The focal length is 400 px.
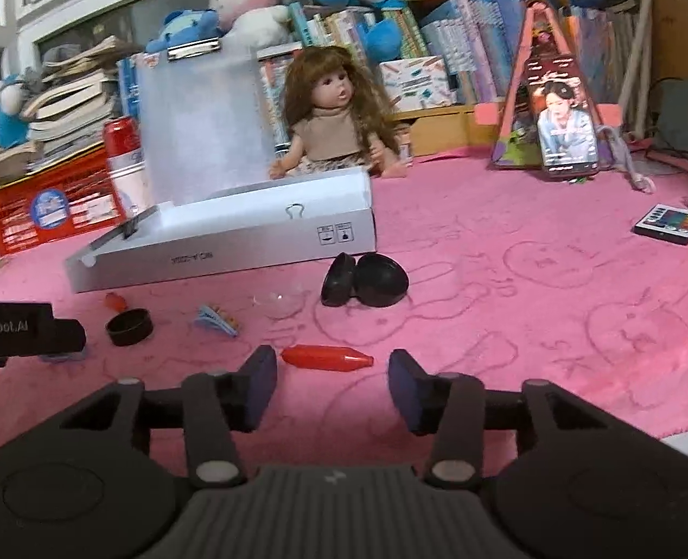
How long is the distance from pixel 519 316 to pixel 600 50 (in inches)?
29.02

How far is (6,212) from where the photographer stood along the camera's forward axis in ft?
2.060

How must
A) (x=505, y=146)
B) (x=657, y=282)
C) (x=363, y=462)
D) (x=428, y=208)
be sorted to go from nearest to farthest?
(x=363, y=462) → (x=657, y=282) → (x=428, y=208) → (x=505, y=146)

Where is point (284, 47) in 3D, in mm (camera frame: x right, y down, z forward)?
(-105, -409, 628)

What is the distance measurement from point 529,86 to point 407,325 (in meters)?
0.416

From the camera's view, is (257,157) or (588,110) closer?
(588,110)

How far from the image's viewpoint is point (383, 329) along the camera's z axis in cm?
21.8

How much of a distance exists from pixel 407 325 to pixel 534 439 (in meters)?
0.151

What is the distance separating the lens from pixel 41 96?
53.7cm

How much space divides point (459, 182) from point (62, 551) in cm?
53.6

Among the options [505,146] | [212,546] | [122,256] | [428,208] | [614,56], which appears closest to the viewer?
[212,546]

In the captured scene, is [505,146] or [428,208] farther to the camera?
[505,146]

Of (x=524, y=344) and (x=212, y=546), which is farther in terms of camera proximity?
(x=524, y=344)

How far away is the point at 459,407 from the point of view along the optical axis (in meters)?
0.079

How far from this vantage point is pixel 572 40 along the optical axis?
1.923 ft

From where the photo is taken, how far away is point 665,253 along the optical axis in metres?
0.230

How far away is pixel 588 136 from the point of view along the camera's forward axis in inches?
16.45

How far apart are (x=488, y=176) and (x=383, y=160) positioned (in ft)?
0.514

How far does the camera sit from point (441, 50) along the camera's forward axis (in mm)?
650

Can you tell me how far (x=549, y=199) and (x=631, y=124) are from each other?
48.7 cm

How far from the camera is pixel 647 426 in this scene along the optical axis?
11.6cm

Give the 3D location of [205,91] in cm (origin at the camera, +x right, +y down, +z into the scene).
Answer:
(-23.9, -32.3, 61.8)

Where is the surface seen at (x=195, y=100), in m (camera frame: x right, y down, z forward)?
(-0.257, -0.307, 0.616)
